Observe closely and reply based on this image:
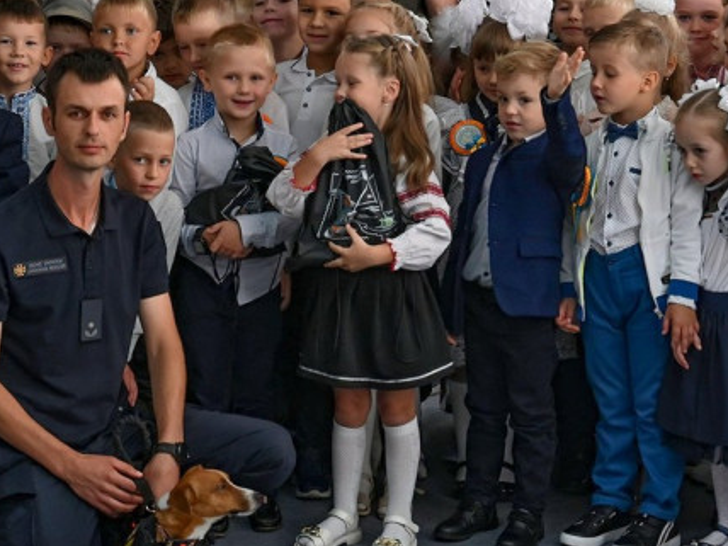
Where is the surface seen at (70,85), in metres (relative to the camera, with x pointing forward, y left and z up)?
(4.07, 0.68, 0.44)

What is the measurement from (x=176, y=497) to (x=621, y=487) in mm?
1351

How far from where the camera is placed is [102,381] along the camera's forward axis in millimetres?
4119

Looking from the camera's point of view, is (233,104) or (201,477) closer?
(201,477)

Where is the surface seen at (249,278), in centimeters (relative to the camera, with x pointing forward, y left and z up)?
(477, 31, -1)

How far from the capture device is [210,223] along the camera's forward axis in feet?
15.3

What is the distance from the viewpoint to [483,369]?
467 cm

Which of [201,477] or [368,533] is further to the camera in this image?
[368,533]

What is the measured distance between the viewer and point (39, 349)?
13.3ft

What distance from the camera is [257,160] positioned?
4688 millimetres

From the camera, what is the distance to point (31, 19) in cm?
491

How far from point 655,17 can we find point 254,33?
1.09 metres

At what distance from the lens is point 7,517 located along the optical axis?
4023mm

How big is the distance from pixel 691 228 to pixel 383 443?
3.72 ft

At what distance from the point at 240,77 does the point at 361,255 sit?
641 mm

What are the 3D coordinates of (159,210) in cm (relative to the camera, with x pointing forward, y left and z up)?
(465, 54, 17)

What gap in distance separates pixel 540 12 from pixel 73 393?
5.40 ft

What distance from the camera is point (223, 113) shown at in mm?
4788

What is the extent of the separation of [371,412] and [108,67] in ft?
4.26

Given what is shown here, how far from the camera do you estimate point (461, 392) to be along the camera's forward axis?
5.37 m
